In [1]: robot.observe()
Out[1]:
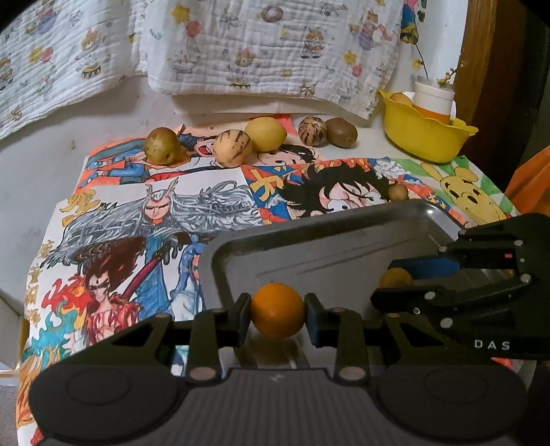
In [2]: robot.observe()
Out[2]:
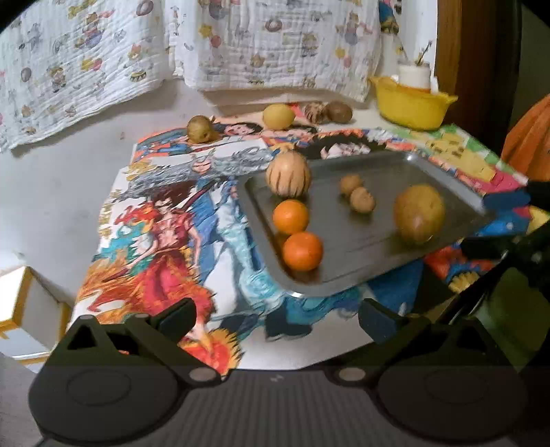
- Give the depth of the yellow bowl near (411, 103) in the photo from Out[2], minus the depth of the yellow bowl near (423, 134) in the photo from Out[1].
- 5.7 centimeters
